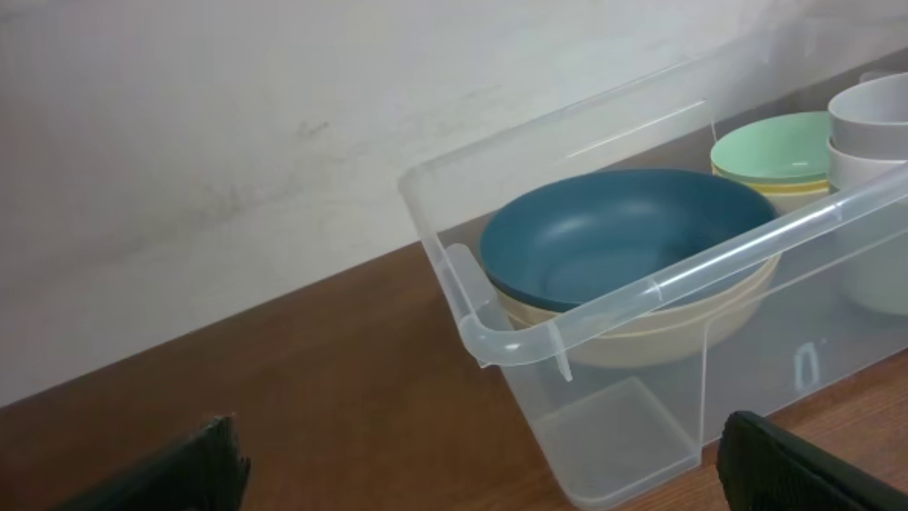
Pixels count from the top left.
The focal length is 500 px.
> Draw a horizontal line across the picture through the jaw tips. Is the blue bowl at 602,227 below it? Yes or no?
No.
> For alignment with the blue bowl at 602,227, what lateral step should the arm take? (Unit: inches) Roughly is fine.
Right 4 in.
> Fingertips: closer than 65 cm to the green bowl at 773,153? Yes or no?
Yes.
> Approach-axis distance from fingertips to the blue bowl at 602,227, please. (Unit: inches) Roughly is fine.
13 in.
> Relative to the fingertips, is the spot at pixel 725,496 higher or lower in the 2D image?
Lower.
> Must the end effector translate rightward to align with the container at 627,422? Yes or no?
Yes.
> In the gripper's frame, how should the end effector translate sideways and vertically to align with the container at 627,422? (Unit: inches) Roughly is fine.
Right 3 in / down 4 in.
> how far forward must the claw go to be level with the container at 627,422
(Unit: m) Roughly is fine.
0.12 m.
